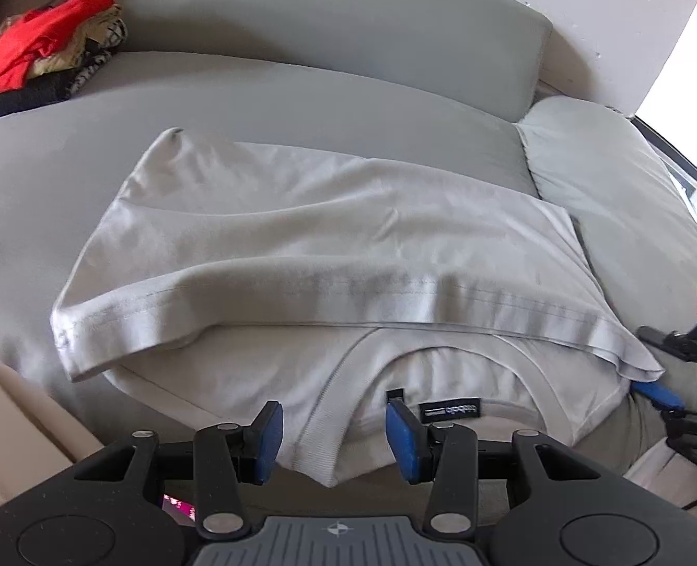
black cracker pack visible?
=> No
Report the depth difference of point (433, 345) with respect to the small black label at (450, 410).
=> About 32 mm
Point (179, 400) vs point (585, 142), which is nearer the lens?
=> Point (179, 400)
